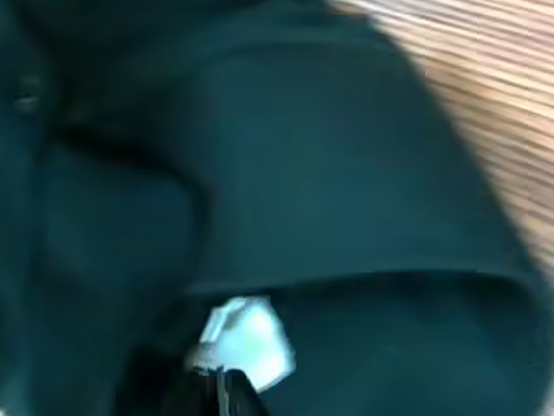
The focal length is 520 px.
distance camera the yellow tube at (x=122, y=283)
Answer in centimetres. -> This image doesn't seem to have a yellow tube in it.
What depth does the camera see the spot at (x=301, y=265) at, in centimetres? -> 13.6 cm
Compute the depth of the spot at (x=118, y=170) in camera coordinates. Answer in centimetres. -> 16.1 cm
